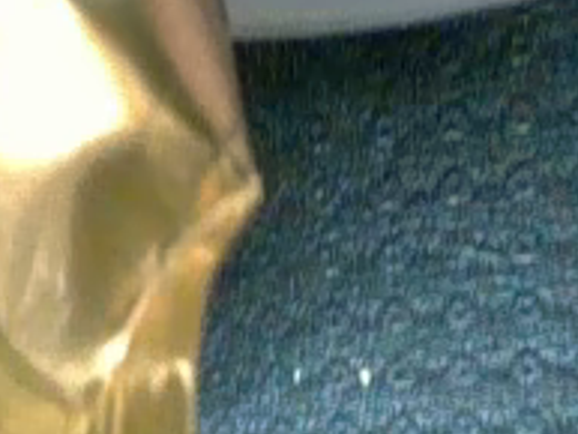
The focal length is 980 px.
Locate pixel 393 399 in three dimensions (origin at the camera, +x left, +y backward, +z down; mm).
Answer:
(-11, -112, 21)

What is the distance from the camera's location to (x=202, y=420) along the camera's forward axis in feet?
0.371

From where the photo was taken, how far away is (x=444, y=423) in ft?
0.371

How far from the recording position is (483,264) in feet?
0.356

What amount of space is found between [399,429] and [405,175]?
29mm

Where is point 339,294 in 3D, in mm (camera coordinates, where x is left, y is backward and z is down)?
(-5, -109, 9)

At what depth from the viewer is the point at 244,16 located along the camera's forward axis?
0.086 metres

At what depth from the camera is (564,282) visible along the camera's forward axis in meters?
0.109

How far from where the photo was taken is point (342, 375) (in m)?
0.112

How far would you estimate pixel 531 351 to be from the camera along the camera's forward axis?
0.364ft

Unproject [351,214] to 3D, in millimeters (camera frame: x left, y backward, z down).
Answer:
(-6, -107, 0)

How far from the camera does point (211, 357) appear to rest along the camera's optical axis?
0.366 ft

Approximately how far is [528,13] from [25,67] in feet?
0.178

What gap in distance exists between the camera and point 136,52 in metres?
0.068
